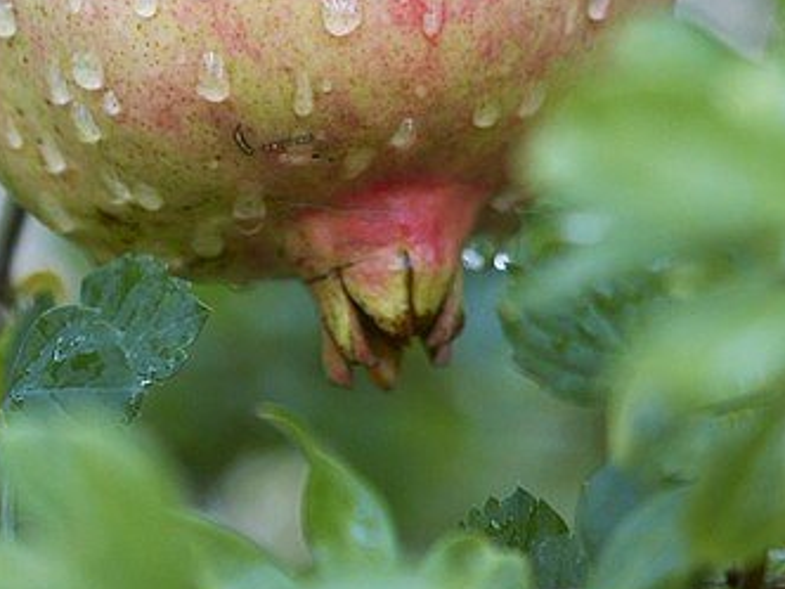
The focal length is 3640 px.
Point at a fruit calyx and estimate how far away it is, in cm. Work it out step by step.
Position in the image: (386, 275)
Edges: (334, 379), (436, 180)
Size in the image = √((436 - 334)² + (379 - 180)²) = 224 px
Physical size ≈ 2.5 cm
Depth = focal length × physical size / size in the image = 3640 × 2.5 / 224 = 40.6 cm
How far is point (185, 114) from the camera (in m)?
0.383
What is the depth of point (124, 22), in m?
0.380
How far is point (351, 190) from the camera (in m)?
0.398
